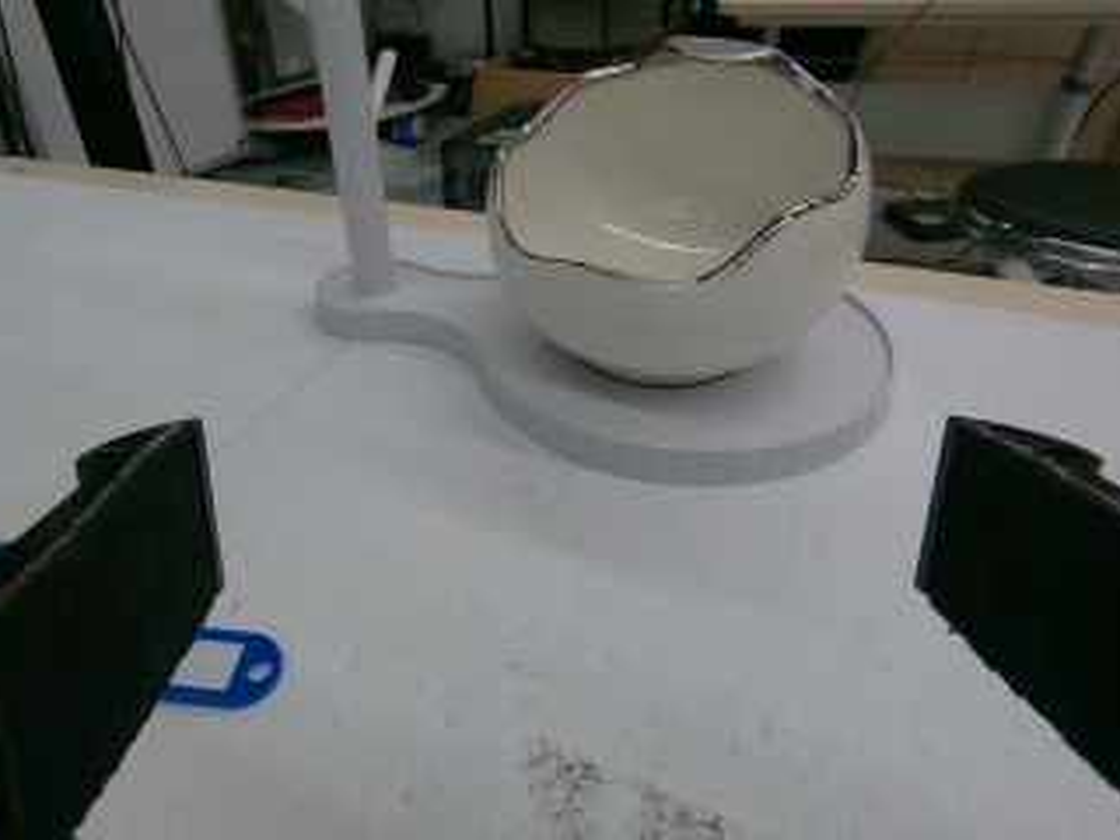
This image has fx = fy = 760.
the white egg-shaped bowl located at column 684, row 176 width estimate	0.127 m.
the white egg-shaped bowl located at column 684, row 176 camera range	0.310 m.
